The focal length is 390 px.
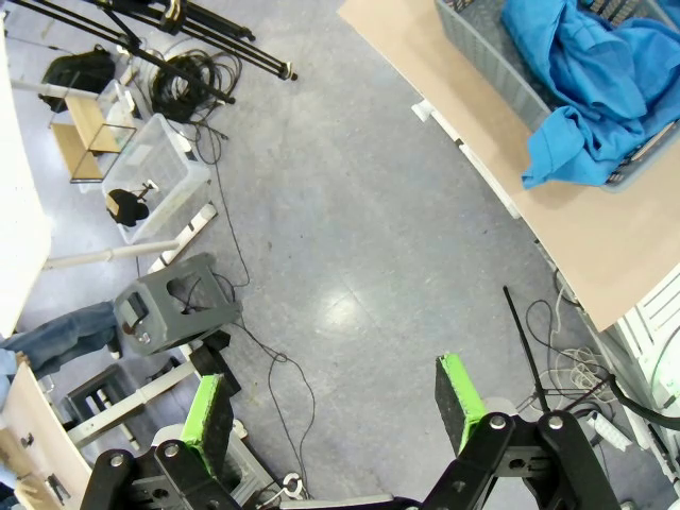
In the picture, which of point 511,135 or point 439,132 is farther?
point 439,132

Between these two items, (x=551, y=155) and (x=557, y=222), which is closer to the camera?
(x=551, y=155)

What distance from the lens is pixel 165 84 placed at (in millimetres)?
1614

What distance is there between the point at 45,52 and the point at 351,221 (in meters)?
2.691

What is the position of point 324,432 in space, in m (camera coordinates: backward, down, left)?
(-1.600, 0.788, 0.071)

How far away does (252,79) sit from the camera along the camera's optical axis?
58.48 inches

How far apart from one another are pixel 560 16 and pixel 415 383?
1.364m

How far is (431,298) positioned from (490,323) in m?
0.239

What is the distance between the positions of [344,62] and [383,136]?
0.342m

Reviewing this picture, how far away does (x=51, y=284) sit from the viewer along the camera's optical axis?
7.291 ft

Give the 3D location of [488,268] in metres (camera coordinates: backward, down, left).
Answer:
(-1.300, 0.040, -0.525)

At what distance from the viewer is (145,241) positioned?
1.737 meters

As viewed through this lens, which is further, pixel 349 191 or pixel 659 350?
pixel 349 191

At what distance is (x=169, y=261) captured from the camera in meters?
1.703

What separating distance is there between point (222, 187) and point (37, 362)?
115.8 cm

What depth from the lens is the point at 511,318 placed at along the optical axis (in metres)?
1.293

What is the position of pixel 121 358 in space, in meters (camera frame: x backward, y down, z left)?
(-1.981, 0.605, 1.304)

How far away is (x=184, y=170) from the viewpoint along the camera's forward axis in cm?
163.3

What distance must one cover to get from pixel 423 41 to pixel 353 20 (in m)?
0.108

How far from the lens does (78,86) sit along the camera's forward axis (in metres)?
1.542

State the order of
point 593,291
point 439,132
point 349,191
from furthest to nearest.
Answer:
point 349,191 → point 439,132 → point 593,291

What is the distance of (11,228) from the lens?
83.7cm

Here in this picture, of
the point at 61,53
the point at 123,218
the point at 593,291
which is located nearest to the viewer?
the point at 593,291
